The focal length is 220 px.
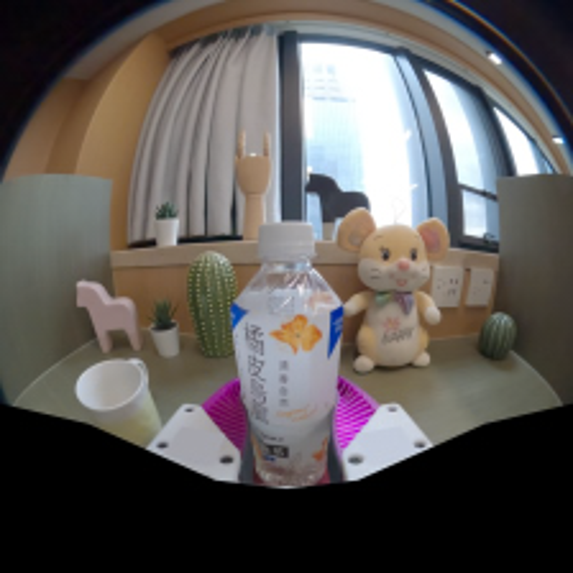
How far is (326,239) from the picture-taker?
45.7 cm

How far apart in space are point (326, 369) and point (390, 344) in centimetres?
26.7

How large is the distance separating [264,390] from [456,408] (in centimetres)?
29.3

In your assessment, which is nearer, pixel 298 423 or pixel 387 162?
pixel 298 423

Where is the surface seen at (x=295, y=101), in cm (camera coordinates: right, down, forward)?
(3.8, -83.7, 75.0)

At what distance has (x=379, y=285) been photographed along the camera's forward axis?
31.6cm

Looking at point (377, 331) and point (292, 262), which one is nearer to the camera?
point (292, 262)

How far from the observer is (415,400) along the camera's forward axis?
0.244 meters

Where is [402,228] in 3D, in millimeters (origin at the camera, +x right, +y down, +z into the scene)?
(179, -88, 307)

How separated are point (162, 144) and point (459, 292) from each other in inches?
39.38

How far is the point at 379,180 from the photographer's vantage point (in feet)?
3.051

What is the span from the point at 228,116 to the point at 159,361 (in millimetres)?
804

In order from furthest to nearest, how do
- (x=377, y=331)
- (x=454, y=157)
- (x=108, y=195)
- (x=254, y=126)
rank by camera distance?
(x=454, y=157)
(x=254, y=126)
(x=108, y=195)
(x=377, y=331)

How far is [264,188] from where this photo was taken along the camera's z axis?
483 millimetres

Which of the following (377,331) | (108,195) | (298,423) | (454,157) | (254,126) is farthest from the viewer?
(454,157)

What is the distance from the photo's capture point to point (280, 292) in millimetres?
92

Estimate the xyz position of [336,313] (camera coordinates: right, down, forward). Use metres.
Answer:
(0.021, 0.012, 0.095)

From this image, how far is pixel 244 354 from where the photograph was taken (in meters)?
0.095

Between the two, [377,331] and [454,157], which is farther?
[454,157]

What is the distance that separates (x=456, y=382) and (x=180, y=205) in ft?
2.817

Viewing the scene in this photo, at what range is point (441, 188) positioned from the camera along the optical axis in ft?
2.661

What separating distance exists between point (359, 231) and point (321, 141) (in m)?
0.827

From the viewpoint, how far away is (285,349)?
8.7cm
